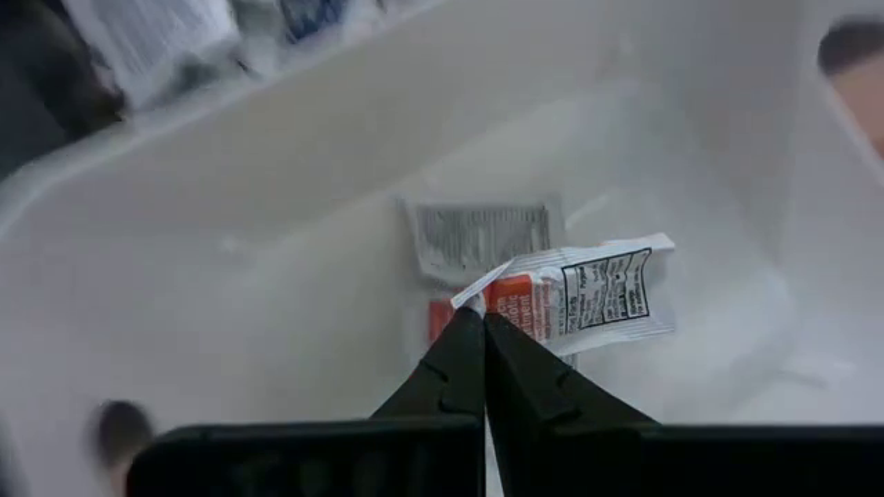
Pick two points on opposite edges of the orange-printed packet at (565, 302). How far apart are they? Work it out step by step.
True span ≈ 2.7 cm
Edges: (558, 248), (573, 352)
Span in the image = √((573 - 558)² + (352 - 248)²) = 105 px
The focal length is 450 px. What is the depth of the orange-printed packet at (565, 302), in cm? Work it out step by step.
Distance from the camera = focal length · true span / span in the image = 450 · 2.7 / 105 = 11.6 cm
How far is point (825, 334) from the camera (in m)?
0.14
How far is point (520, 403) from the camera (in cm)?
7.1
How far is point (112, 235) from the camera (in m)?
0.09
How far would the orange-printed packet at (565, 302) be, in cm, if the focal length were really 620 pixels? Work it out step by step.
Distance from the camera = focal length · true span / span in the image = 620 · 2.7 / 105 = 15.9 cm
